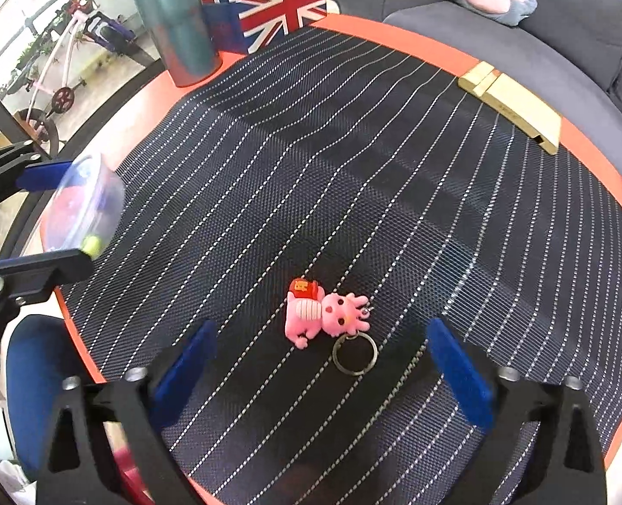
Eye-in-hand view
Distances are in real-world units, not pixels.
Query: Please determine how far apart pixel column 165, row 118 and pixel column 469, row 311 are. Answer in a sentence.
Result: Pixel column 165, row 118 and pixel column 469, row 311 are 315 millimetres apart.
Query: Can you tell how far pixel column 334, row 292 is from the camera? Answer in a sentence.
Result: The distance between the lens and pixel column 334, row 292 is 149 millimetres.
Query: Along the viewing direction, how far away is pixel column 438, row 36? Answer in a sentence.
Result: Relative to the camera, pixel column 438, row 36 sits at a depth of 313 millimetres.
